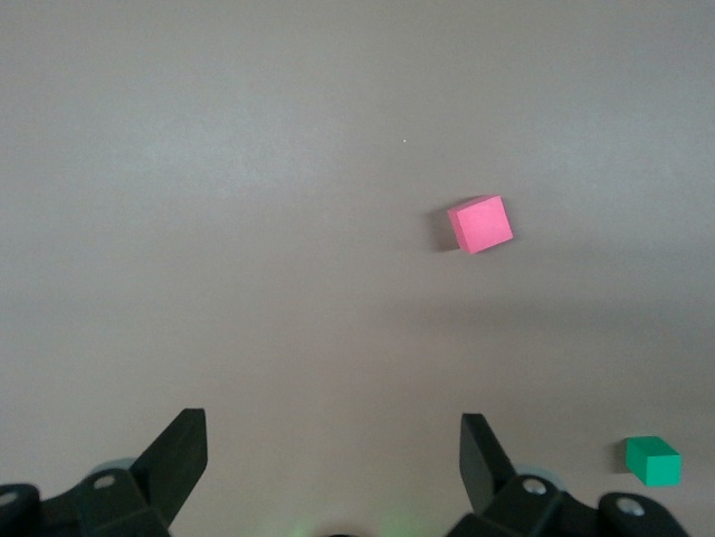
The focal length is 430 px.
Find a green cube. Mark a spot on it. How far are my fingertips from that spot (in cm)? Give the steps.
Where the fingertips would meet: at (333, 437), depth: about 16.4 cm
Green cube: at (651, 459), depth: about 63.2 cm
Ahead = object depth - fingertip depth = 63.2 - 16.4 = 46.8 cm
Right of the fingertips: about 43.9 cm
Down from the fingertips: about 21.2 cm
Total distance = sqrt(ahead^2 + right^2 + down^2) = sqrt(46.8^2 + 43.9^2 + 21.2^2) = 67.6 cm
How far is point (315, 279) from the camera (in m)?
0.634
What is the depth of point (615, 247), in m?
0.623
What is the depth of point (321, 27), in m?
0.572
